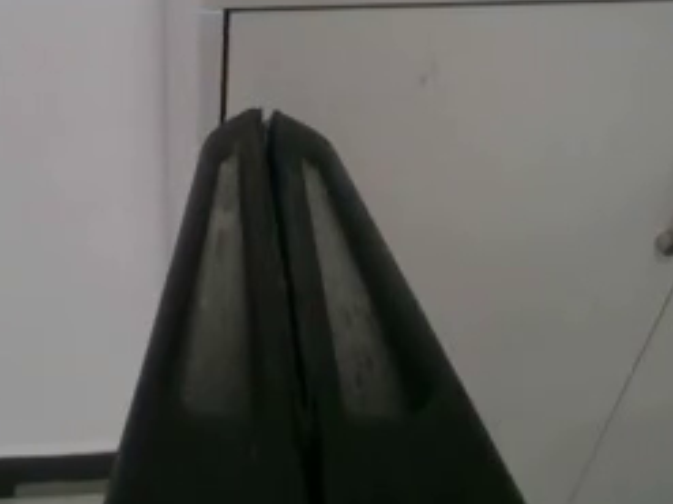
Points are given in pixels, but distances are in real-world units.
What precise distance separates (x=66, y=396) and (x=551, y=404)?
45.5cm

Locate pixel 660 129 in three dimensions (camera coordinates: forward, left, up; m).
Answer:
(0.389, -0.132, 0.052)

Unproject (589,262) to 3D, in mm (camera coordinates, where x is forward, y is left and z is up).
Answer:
(438, -115, -4)

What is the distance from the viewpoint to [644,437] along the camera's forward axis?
1.831ft

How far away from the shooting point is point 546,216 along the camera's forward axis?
1.340ft

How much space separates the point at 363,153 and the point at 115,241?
369 mm

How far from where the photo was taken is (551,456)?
0.555 m

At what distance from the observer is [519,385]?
495mm

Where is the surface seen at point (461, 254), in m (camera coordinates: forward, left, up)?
(0.412, -0.054, 0.000)

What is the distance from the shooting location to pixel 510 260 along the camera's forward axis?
0.423m

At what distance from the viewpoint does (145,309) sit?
0.706m

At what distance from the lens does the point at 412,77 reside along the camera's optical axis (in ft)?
1.105

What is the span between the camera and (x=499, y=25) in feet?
1.090

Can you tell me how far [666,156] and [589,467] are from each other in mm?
239

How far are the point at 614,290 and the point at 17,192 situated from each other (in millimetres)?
408

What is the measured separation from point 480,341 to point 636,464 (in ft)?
0.594

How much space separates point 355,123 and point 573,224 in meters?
0.125

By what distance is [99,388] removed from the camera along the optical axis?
789 millimetres
